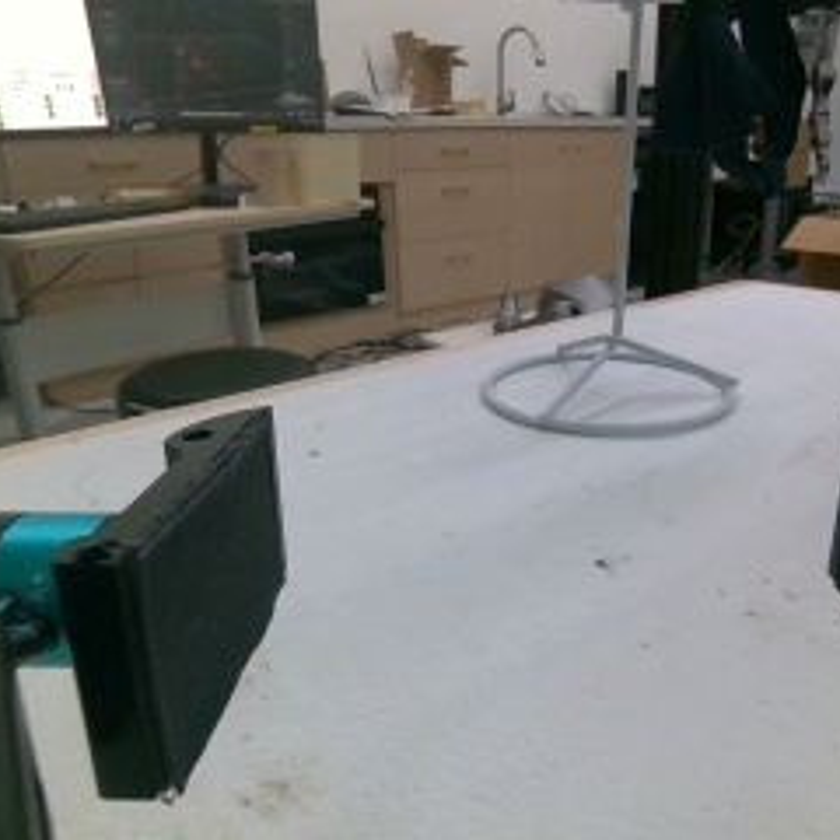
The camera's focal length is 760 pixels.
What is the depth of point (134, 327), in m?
1.816
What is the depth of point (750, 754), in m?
0.174
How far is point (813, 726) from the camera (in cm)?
18.1
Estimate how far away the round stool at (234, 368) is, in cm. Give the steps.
Physical size ≈ 30.0 cm
Opposite edges: (118, 394), (299, 354)
Size in the image = √((299 - 118)² + (394 - 354)²) = 185 px
Depth = focal length · physical size / size in the image = 760 · 30.0 / 185 = 123.2 cm
